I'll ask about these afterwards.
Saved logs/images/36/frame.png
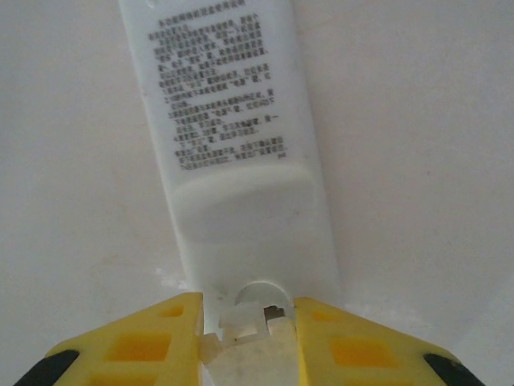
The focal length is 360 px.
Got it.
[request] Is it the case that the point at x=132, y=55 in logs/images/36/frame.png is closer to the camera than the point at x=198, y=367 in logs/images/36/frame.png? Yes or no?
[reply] No
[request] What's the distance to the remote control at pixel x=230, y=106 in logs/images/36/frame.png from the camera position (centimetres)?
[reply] 10.0 cm from the camera.
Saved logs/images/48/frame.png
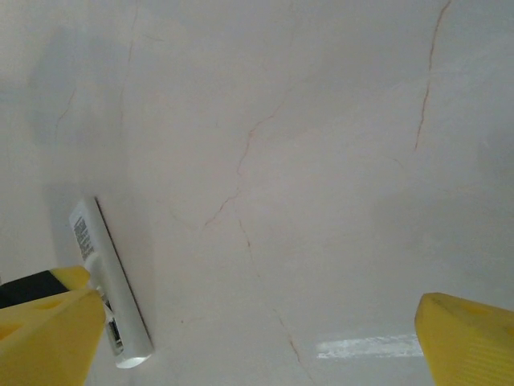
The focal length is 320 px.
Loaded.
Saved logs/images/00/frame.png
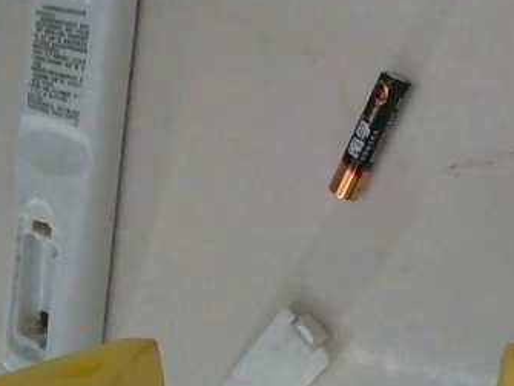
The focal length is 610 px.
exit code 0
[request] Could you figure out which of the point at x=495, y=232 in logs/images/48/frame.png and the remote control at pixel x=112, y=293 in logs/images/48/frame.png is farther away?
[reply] That's the remote control at pixel x=112, y=293 in logs/images/48/frame.png.
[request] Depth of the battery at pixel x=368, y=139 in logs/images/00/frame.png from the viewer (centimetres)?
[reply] Approximately 18.6 cm.
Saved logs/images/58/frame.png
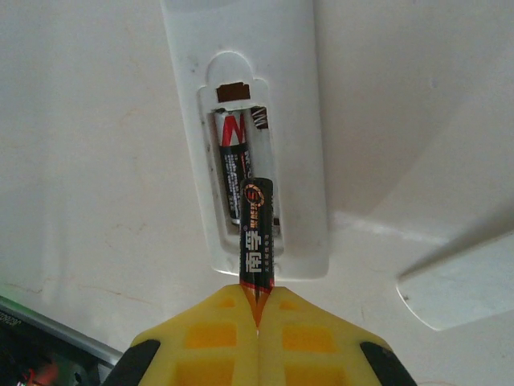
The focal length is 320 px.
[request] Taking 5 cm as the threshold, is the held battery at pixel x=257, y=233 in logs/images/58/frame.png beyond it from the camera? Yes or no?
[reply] Yes
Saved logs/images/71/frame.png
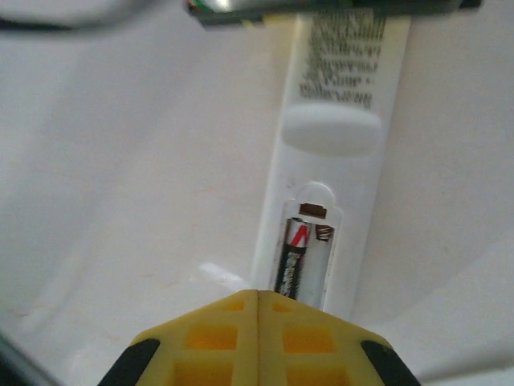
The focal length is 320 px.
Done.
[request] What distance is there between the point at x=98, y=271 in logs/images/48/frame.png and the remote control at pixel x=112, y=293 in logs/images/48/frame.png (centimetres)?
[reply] I'd say 3.0 cm.
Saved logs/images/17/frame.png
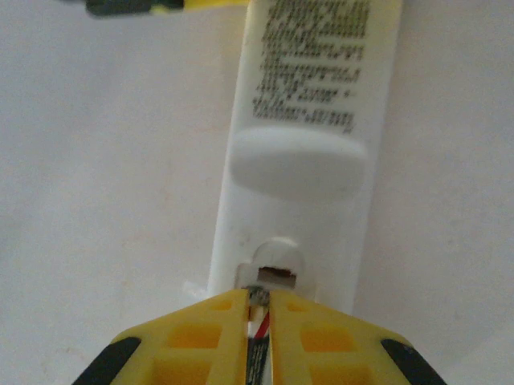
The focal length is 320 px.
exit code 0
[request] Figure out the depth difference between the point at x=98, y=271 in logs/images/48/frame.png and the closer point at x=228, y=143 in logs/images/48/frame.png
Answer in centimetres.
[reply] I'd say 10.1 cm.
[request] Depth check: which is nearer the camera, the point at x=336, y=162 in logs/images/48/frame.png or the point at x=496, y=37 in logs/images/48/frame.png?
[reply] The point at x=496, y=37 in logs/images/48/frame.png, it seems.
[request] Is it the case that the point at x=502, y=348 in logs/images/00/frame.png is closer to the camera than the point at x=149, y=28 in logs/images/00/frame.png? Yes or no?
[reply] Yes
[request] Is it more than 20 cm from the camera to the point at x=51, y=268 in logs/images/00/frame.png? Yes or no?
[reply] Yes
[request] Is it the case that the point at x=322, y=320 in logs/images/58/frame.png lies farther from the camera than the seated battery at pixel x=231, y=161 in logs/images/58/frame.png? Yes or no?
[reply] No
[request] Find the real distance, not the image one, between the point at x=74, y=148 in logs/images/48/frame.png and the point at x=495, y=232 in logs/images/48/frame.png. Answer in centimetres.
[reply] About 40.8 cm, straight-line.
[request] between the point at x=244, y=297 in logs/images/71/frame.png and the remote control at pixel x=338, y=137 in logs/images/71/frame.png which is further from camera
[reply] It would be the remote control at pixel x=338, y=137 in logs/images/71/frame.png.
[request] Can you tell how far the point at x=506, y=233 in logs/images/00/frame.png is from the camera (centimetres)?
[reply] Depth: 17.5 cm.
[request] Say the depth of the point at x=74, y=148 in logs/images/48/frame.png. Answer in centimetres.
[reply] Close to 37.7 cm.
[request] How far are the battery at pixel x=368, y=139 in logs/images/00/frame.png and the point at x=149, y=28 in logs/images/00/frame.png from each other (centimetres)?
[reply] About 10.6 cm.
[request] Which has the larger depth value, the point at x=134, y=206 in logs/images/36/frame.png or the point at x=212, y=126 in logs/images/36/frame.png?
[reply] the point at x=134, y=206 in logs/images/36/frame.png
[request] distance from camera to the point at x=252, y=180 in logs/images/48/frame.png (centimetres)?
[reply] Looks like 21.5 cm.
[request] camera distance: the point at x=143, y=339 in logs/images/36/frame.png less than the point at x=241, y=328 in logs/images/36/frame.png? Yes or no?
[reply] Yes
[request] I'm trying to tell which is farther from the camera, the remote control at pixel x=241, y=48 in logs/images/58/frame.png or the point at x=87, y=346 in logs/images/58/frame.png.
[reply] The point at x=87, y=346 in logs/images/58/frame.png is the farther one.
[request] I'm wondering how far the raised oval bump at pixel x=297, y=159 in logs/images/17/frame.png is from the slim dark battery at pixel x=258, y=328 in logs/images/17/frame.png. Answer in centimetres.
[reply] Looks like 5.2 cm.
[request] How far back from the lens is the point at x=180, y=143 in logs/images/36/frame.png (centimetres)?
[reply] I'd estimate 10.4 cm.
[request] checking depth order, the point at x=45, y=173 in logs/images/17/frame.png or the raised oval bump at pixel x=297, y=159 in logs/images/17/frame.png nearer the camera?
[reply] The nearer one is the raised oval bump at pixel x=297, y=159 in logs/images/17/frame.png.
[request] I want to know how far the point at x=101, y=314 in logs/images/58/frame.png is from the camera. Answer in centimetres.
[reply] Roughly 20.9 cm from the viewpoint.
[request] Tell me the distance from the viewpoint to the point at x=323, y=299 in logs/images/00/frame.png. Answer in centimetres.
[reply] Around 21.4 cm.
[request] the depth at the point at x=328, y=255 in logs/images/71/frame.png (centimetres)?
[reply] About 14.0 cm.
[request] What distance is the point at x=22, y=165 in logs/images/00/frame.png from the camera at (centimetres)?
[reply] 26.5 cm.
